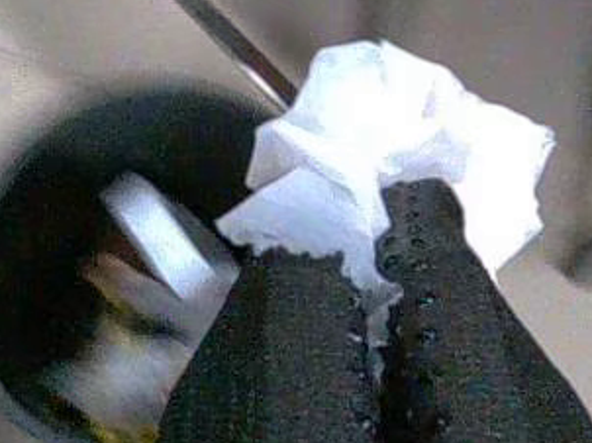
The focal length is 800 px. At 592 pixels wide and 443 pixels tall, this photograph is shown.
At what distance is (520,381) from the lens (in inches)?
2.52

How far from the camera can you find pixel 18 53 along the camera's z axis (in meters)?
0.76

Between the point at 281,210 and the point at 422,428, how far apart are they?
0.03 metres

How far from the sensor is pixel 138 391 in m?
0.51

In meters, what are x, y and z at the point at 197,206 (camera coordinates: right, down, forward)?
(-0.074, -0.011, 0.606)

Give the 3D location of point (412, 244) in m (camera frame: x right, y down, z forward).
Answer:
(0.011, 0.002, 0.077)

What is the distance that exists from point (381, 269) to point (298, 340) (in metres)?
0.01

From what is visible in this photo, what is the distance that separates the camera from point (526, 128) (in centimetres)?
9.7

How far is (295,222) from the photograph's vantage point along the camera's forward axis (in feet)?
0.26

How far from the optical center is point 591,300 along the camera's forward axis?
0.73 metres

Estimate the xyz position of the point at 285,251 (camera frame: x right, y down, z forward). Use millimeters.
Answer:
(-1, 3, 75)

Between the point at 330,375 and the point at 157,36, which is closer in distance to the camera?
the point at 330,375

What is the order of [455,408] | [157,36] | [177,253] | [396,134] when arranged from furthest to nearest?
1. [157,36]
2. [177,253]
3. [396,134]
4. [455,408]

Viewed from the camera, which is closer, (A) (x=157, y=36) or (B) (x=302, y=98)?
(B) (x=302, y=98)

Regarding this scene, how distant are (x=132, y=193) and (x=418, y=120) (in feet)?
1.60

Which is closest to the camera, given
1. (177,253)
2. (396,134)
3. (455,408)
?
(455,408)

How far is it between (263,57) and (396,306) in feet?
2.42

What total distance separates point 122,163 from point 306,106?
489 millimetres

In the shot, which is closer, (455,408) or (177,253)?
(455,408)

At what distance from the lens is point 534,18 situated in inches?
32.70

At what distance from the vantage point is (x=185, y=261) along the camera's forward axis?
525mm

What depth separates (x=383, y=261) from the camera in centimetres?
7.6

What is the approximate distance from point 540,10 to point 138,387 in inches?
23.00
